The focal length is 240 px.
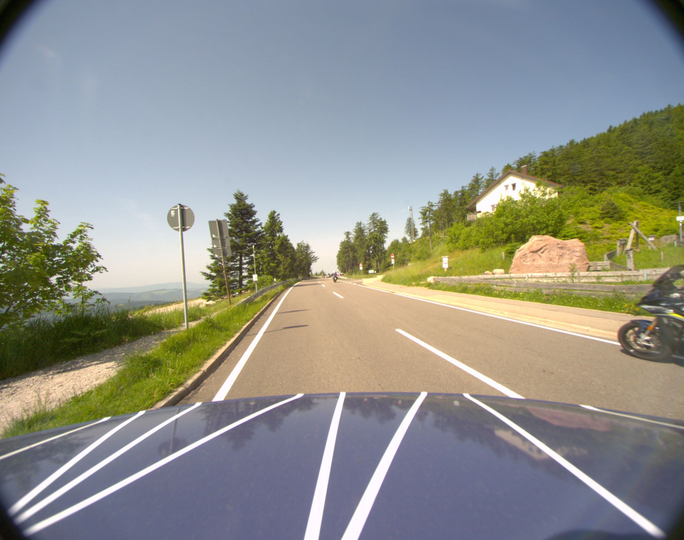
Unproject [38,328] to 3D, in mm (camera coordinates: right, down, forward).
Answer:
(-6606, 1211, 5211)

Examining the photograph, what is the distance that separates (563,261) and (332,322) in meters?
14.5

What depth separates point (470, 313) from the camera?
8.42 meters

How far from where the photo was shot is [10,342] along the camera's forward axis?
464 centimetres

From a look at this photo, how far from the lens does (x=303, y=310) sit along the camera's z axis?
1069cm

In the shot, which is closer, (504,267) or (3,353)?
(3,353)

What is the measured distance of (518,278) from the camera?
1210 centimetres

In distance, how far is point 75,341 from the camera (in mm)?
5814

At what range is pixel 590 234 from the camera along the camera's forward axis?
67.1ft

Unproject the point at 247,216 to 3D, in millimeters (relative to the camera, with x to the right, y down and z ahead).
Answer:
(-10770, -6279, 27050)

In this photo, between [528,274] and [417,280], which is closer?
[528,274]

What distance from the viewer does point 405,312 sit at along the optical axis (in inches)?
355

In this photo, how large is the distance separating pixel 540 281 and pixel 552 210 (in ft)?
38.0

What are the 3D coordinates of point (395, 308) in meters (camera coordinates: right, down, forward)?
(2.18, 1.50, 10.10)

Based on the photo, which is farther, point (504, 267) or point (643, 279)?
point (504, 267)

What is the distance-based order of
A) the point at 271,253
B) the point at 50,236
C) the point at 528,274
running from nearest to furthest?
the point at 50,236 < the point at 528,274 < the point at 271,253

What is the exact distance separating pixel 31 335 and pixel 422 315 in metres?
10.0

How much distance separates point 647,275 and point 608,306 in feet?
16.7

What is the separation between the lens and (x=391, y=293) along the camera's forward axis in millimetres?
15960

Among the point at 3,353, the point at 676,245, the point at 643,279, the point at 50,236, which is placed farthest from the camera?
the point at 676,245

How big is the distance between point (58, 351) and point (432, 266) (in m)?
26.5

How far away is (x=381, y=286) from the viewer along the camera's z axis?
21.0 meters

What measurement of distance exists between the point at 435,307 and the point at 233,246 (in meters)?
21.6
